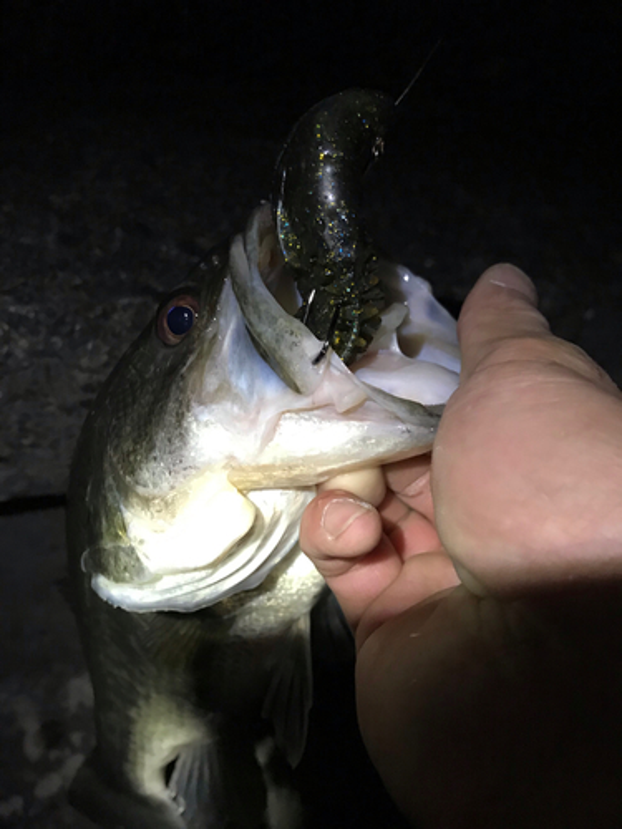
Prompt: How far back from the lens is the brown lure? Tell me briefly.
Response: The brown lure sits about 19 cm away.

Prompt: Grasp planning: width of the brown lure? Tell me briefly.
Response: The brown lure: about 2 cm.

